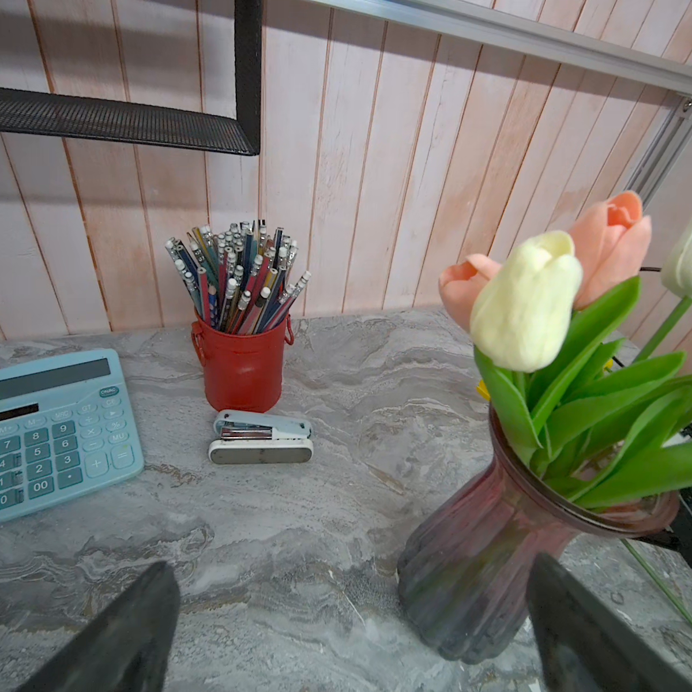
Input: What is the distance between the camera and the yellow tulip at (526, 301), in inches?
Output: The yellow tulip at (526, 301) sits about 5.0 in away.
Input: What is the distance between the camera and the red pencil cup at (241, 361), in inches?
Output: The red pencil cup at (241, 361) sits about 15.4 in away.
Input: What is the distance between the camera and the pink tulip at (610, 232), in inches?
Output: The pink tulip at (610, 232) sits about 5.5 in away.
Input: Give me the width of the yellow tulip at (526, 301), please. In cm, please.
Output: Something like 2.8 cm.
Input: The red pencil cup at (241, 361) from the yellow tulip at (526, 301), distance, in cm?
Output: Best guess: 31.6 cm.
